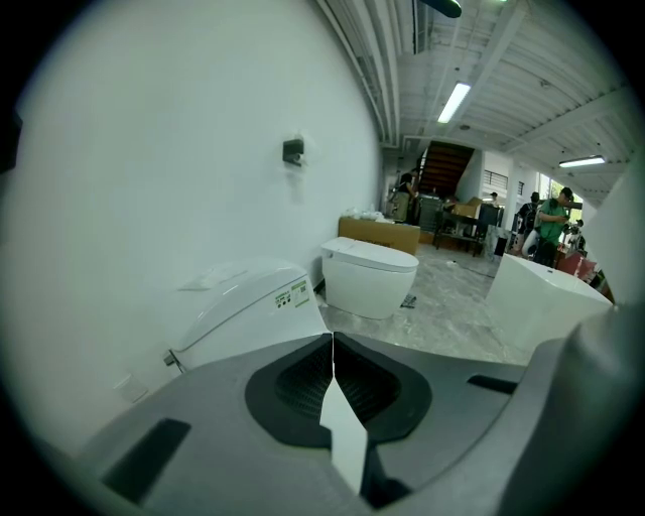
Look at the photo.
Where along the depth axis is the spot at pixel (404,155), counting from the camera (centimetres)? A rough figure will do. 406 cm
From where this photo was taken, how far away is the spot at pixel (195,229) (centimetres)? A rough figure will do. 40 cm
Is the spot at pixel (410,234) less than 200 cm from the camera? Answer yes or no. Yes
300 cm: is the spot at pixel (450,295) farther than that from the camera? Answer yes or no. No
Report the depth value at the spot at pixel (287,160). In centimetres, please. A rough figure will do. 70 cm
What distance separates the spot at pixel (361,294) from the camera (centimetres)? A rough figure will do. 105 cm
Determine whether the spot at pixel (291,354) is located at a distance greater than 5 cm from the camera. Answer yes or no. Yes
